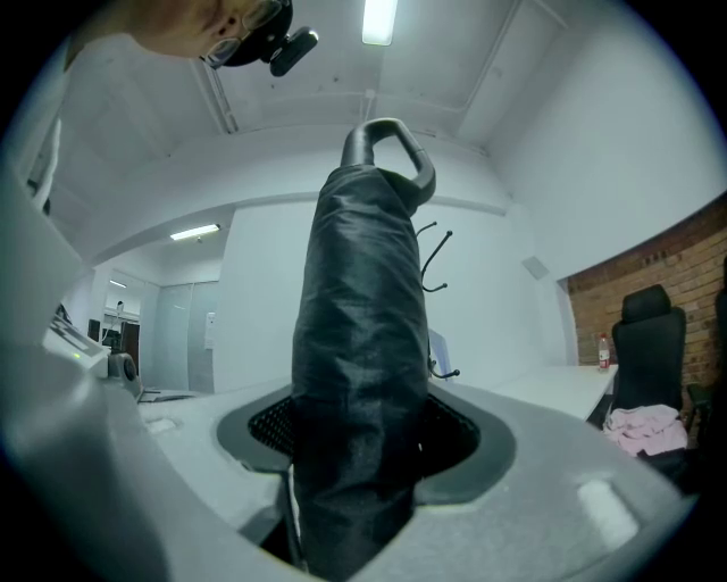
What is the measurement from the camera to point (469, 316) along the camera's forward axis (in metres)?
1.026

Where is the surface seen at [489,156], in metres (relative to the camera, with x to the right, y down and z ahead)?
(1.505, -1.615, 1.494)

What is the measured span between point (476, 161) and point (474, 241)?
1150 millimetres

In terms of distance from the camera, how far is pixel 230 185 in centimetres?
113.3

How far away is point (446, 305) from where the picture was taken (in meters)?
1.034

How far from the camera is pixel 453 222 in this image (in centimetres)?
124.2

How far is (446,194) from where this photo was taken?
1.243 metres

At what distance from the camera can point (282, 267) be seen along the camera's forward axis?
101.0cm

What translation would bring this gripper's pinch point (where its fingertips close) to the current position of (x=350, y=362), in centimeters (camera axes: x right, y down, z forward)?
(0.1, -2.4, -4.0)

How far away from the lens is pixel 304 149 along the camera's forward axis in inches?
50.35

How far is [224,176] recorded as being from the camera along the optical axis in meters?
1.162

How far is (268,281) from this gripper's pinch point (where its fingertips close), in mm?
1058

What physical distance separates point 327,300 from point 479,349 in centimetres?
124.2

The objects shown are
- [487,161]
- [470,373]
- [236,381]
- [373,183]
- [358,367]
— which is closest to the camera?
[358,367]

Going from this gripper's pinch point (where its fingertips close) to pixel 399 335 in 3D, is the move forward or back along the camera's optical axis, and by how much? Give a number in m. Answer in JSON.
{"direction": "back", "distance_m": 0.034}

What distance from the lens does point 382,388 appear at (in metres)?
0.066

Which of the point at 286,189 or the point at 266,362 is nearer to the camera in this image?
the point at 266,362

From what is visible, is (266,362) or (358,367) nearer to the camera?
(358,367)

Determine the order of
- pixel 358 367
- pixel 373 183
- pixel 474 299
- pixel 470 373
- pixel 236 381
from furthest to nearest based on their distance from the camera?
1. pixel 474 299
2. pixel 470 373
3. pixel 236 381
4. pixel 373 183
5. pixel 358 367

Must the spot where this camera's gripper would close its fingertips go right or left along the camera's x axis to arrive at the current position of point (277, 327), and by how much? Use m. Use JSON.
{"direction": "left", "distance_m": 0.493}

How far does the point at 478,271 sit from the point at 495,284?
182mm

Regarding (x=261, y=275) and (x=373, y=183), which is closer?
(x=373, y=183)

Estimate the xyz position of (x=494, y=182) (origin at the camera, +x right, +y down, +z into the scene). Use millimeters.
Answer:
(1395, -1151, 1406)

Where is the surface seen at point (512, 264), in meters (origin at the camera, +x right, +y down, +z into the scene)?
(1.276, -0.217, 1.204)

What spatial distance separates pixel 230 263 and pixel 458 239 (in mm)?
1662

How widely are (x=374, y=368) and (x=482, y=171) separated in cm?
228.7

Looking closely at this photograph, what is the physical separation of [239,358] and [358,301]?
1139 mm
